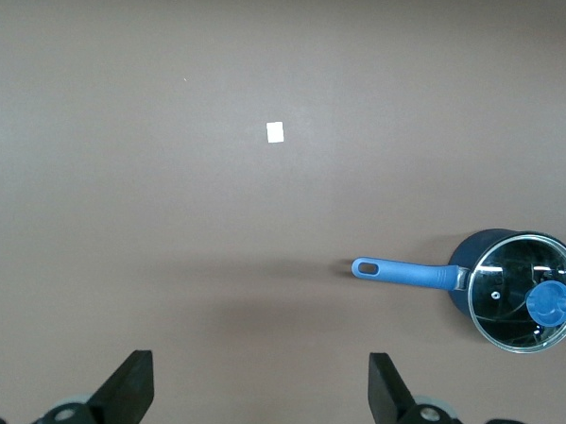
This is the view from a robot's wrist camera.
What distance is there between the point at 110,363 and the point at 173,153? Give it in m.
0.364
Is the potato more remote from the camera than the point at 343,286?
not visible
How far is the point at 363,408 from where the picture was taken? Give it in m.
0.612
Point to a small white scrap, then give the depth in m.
275,132, 0.577 m
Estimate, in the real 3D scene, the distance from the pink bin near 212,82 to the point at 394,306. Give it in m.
not in this picture
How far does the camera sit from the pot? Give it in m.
0.513
